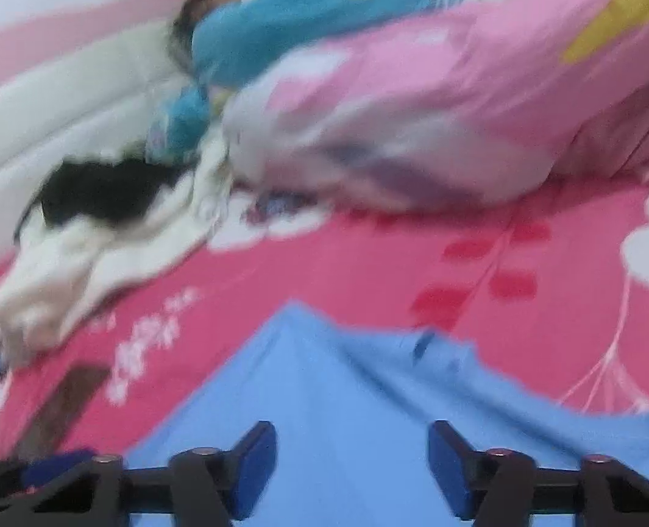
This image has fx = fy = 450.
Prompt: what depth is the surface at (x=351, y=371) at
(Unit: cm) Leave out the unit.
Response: 31.8

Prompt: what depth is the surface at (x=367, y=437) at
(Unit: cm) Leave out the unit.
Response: 26.8

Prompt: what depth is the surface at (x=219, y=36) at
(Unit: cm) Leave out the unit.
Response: 68.4

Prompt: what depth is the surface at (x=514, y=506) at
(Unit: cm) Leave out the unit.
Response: 6.5

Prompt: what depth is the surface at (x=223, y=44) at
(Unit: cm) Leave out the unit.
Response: 68.5

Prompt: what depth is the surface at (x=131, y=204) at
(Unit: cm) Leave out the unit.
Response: 57.9

